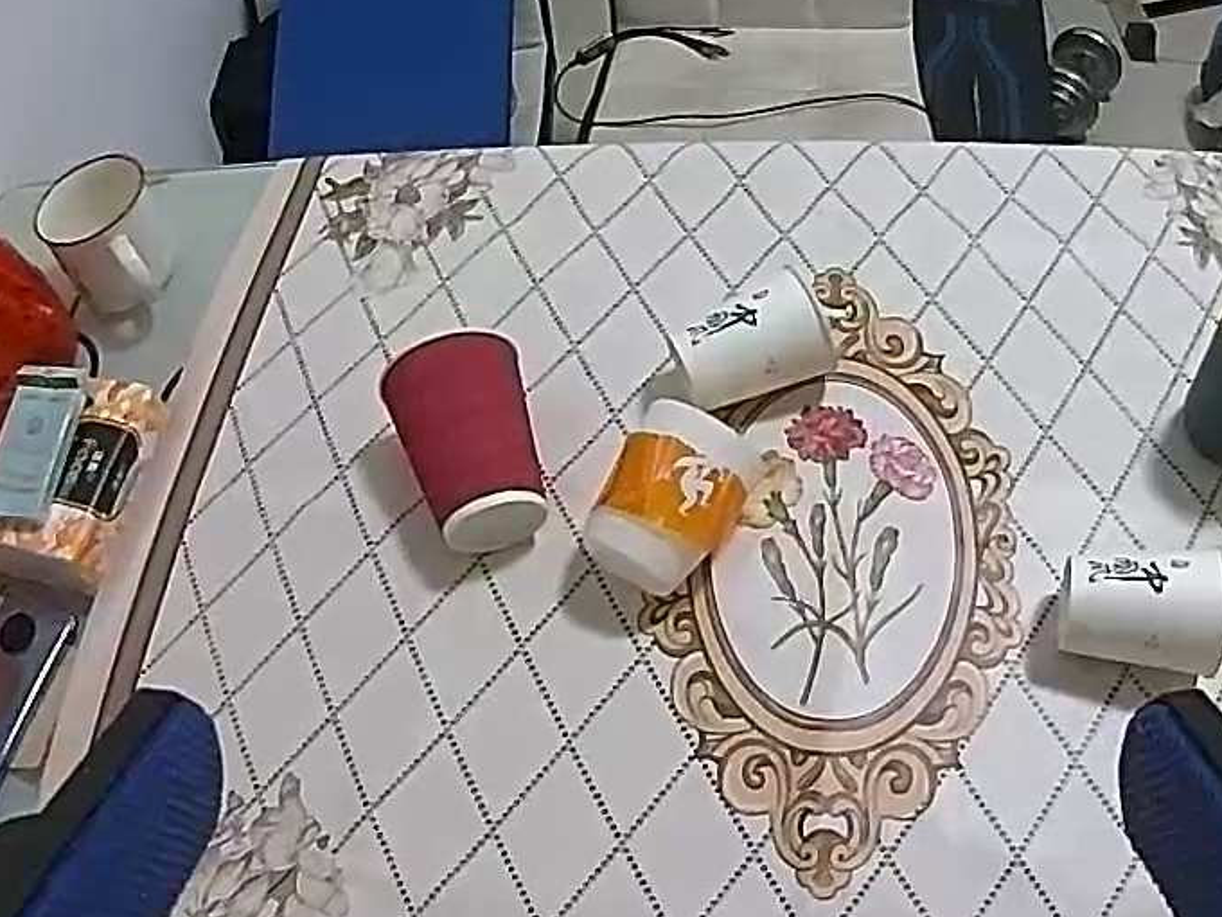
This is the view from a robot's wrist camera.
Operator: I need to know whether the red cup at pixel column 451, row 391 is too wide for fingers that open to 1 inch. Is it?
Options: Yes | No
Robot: Yes
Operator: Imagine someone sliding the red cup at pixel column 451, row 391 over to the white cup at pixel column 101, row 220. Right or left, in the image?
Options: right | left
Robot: left
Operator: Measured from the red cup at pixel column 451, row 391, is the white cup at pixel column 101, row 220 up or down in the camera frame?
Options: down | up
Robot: up
